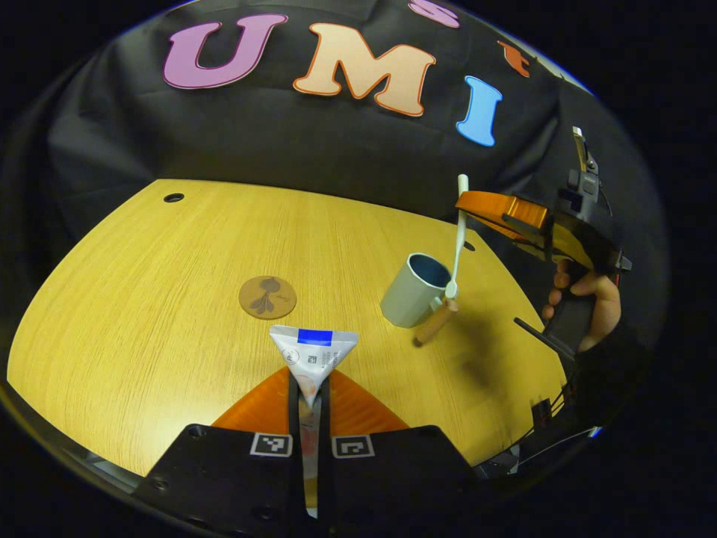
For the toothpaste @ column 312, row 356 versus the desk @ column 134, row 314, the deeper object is the desk.
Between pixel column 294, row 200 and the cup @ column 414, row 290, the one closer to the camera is the cup @ column 414, row 290.
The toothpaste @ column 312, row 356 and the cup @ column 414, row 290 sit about 22 centimetres from each other.
